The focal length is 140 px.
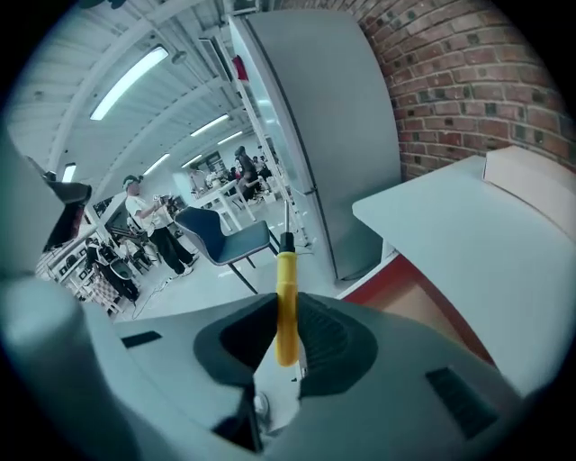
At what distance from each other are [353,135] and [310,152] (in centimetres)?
20.0

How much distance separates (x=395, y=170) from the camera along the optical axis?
0.551m

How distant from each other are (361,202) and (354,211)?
0.089ft

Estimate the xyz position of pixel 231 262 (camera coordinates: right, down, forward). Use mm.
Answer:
(-354, 223, 831)

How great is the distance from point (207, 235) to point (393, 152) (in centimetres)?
124.9

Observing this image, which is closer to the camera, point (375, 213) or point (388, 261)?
point (375, 213)

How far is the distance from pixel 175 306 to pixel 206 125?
425.5 centimetres

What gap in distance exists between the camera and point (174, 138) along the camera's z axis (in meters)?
2.901

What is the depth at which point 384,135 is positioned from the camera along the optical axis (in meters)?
0.465

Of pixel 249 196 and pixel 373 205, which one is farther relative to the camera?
pixel 249 196

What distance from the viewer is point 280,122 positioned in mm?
408

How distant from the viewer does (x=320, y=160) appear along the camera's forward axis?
1.603ft

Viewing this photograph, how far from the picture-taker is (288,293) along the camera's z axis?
0.109 metres

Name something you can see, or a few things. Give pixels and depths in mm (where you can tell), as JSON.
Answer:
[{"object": "person", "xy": [148, 221]}, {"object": "yellow-handled screwdriver", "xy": [285, 302], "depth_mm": 107}]

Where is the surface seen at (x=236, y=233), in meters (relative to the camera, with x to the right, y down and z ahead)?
(-0.430, 0.049, 1.123)

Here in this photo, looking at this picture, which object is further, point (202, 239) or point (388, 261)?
point (202, 239)

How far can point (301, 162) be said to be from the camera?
48.0 cm

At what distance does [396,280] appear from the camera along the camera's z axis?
27.6 cm
